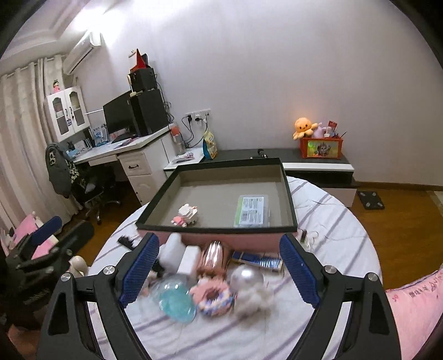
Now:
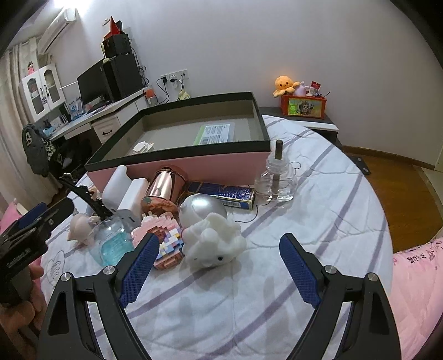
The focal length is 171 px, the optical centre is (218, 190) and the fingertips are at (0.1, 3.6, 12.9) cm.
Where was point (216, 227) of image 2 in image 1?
[260, 294]
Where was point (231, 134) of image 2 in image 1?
[265, 209]
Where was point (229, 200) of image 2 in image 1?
[264, 267]
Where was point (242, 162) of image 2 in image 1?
[275, 240]
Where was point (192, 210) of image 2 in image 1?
[242, 280]
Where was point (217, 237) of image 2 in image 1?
[260, 299]
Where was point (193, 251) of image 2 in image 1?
[243, 307]
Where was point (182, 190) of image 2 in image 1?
[228, 258]
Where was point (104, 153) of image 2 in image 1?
[150, 211]
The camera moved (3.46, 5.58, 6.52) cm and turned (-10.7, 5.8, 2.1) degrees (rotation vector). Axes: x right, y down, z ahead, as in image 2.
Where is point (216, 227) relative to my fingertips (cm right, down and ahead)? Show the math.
Same point in image 1: (260, 294)
Lens distortion: too large to triangulate
Depth ~ 12.5 cm
Right of the camera = (x - centre x) * depth / focal length = (216 - 218) * 12.5 / 171 = -0.1 cm
Down from the camera = (y - centre y) * depth / focal length = (227 - 190) * 12.5 / 171 = 2.7 cm
From the fingertips = (right, down, depth) - fingertips = (-0.1, 2.7, 12.5) - (0.1, 3.6, 12.9) = (-0.2, -0.9, -0.4) cm
Would closing now pinch that exact spot? yes
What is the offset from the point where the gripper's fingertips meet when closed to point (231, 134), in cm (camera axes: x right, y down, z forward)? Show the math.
Same point in image 1: (265, 209)
Lens distortion: too large to triangulate
Depth ~ 23.4 cm
Right of the camera ~ 1.9 cm
Down from the camera ~ -8.0 cm
From the fingertips = (right, down, depth) - fingertips = (1.9, -8.0, 23.4) - (0.1, 3.6, 12.9) = (1.8, -11.6, 10.5) cm
Would closing now pinch that exact spot? no
